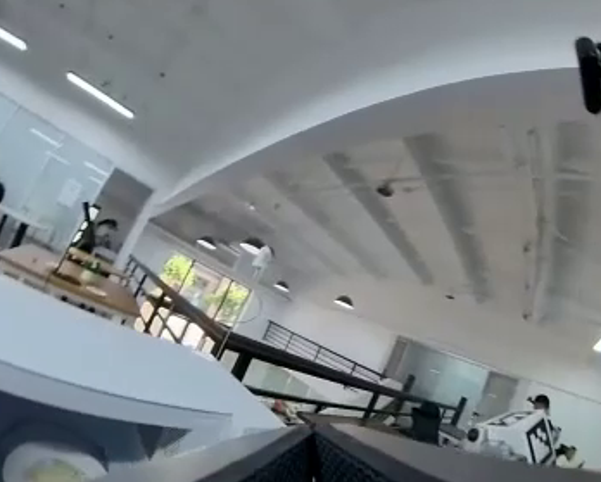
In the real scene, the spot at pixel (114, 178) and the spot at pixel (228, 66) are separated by 120.8 inches, point to point.
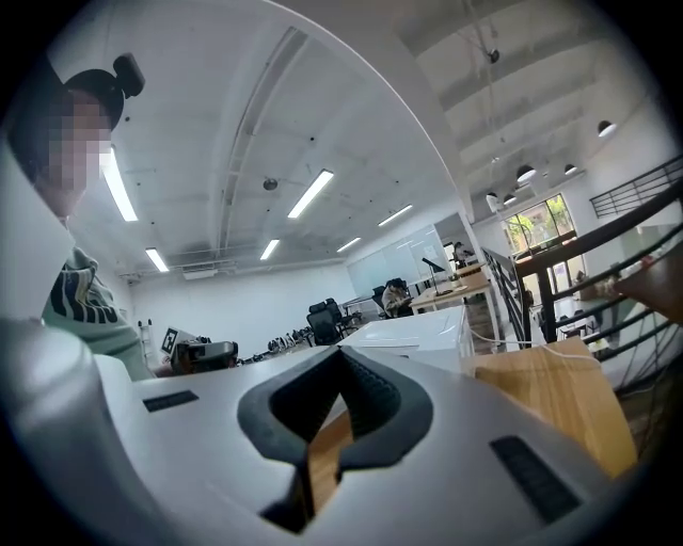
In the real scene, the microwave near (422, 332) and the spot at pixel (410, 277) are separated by 202.3 inches, point to point.
